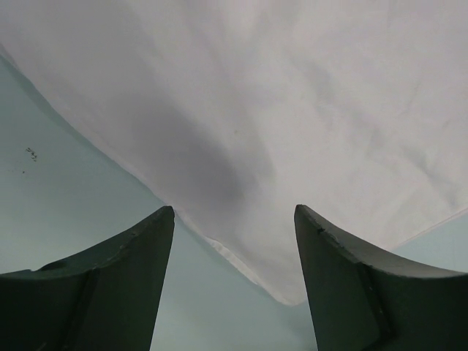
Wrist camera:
- Report the distance the cloth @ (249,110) lies ahead of the fingertips along the gripper's heading. No need to be exact.
- About 0.05 meters.
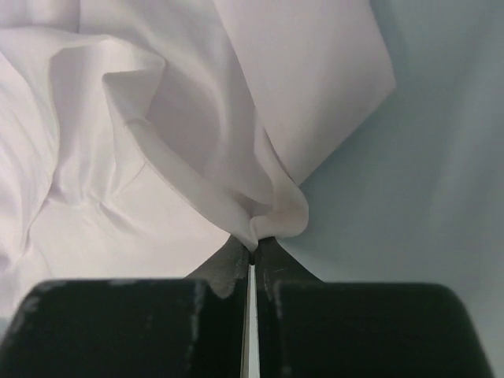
- Report the distance the white cloth @ (165,124) lies ahead of the fingertips along the gripper's heading. No need to be exact.
- About 0.04 meters.
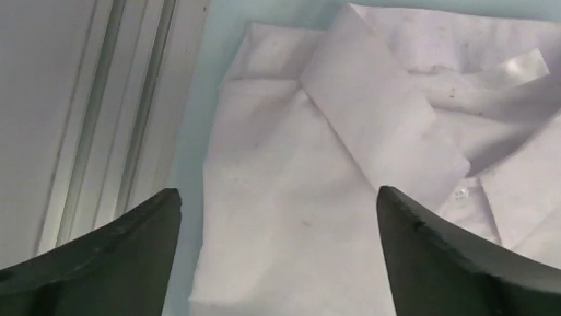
- Report the distance the white cloth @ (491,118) lies ahead of the fingertips along the gripper's heading. No need to be exact.
- About 0.09 meters.
